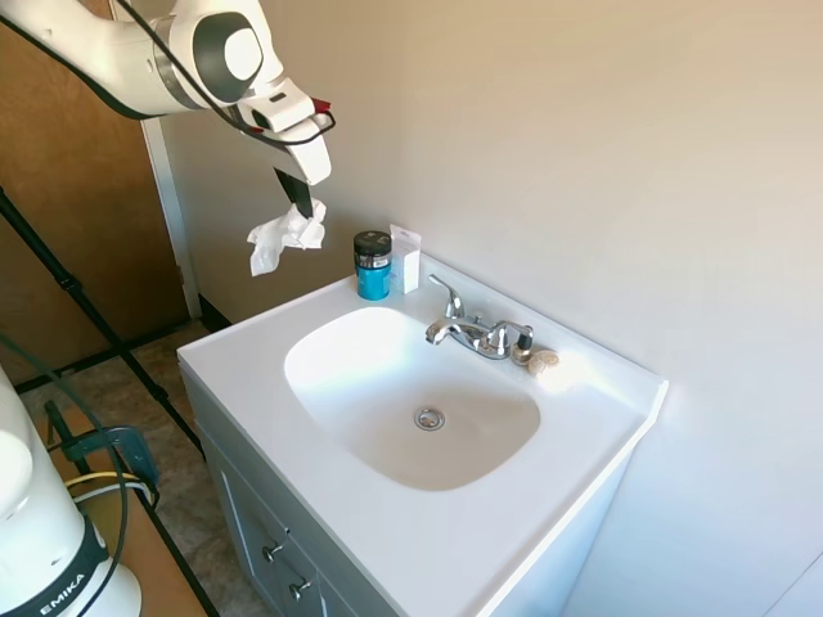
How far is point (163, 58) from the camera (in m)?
0.530
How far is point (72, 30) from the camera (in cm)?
48.8
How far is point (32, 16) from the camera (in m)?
0.440
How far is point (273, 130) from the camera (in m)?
0.632
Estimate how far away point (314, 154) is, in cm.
66.5
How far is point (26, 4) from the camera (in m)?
0.416
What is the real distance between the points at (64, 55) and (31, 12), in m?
0.069
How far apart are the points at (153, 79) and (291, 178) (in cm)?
23.2
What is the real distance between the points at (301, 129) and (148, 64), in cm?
18.0
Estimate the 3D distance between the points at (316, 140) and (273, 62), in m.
0.109
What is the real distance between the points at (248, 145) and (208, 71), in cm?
24.9
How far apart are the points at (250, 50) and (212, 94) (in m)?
0.068
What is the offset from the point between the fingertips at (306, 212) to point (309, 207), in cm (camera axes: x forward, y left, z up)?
-1.3, -0.7, 0.6
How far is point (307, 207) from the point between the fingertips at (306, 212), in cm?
1.7
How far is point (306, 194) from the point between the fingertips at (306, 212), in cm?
3.9
